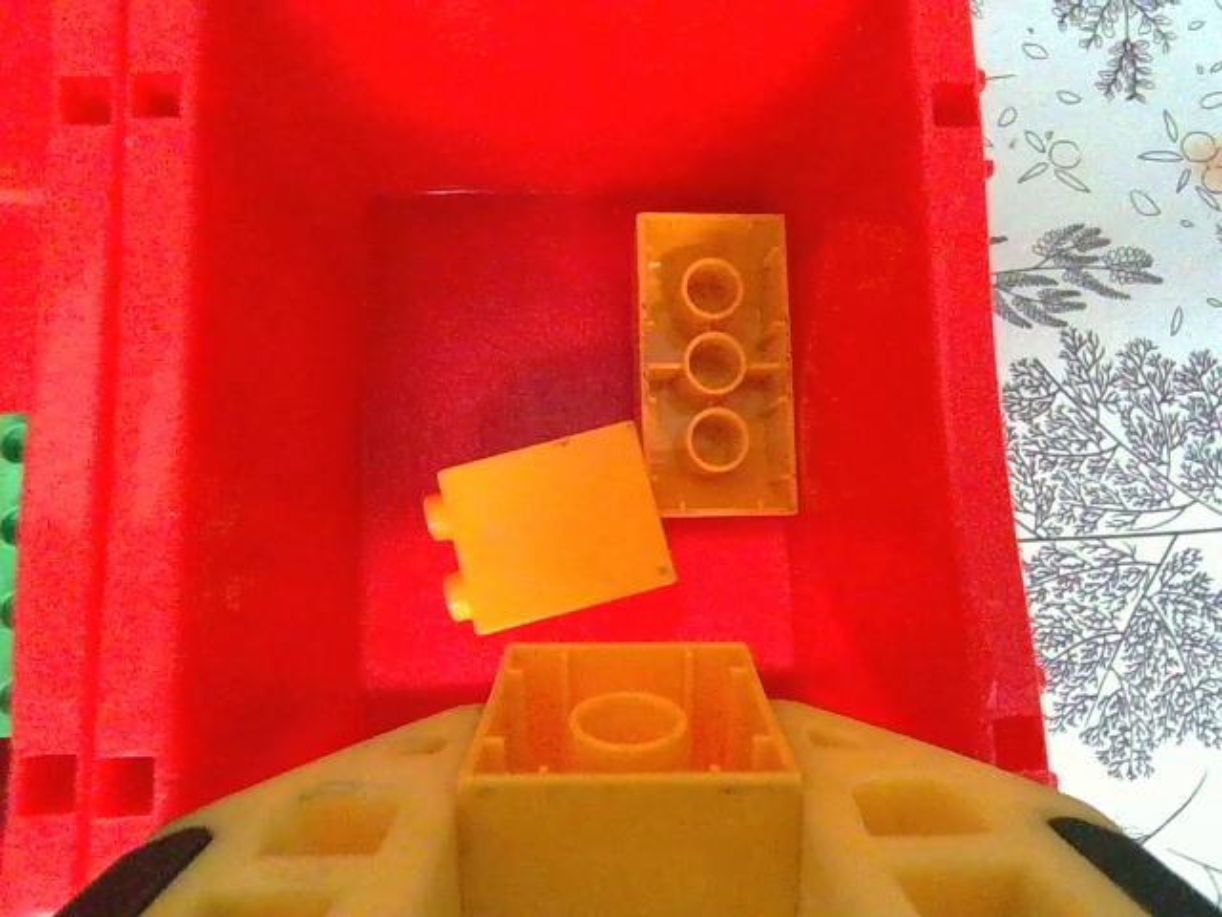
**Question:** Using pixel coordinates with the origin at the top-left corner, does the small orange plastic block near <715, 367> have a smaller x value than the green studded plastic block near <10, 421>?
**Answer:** no

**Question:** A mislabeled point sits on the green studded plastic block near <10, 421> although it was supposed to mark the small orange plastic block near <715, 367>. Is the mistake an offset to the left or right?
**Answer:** left

